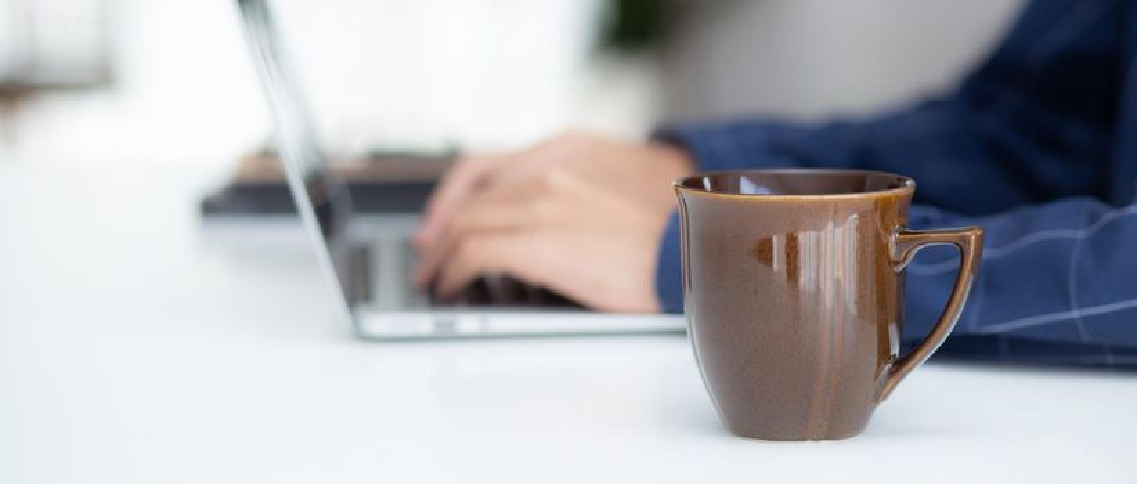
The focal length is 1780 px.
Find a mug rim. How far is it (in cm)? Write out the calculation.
Pixel: (796, 197)
Edge pixels: (671, 183), (914, 185)
Span in pixels = sqrt((914 - 671)^2 + (185 - 183)^2) = 243 px
True span ≈ 8.9 cm
Depth = focal length * true span / span in pixels = 1780 * 8.9 / 243 = 65.2 cm
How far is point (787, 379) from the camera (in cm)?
65.0
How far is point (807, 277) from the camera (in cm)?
63.9
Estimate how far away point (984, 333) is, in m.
0.765
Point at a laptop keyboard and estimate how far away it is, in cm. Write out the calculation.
Pixel: (468, 298)
Edge pixels: (371, 270), (578, 306)
Span in pixels = sqrt((578 - 371)^2 + (306 - 270)^2) = 210 px
True span ≈ 10.7 cm
Depth = focal length * true span / span in pixels = 1780 * 10.7 / 210 = 90.7 cm
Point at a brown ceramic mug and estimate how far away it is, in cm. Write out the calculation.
Pixel: (805, 295)
Edge pixels: (789, 439), (819, 170)
Span in pixels = sqrt((819 - 789)^2 + (439 - 170)^2) = 271 px
True span ≈ 9.8 cm
Depth = focal length * true span / span in pixels = 1780 * 9.8 / 271 = 64.4 cm
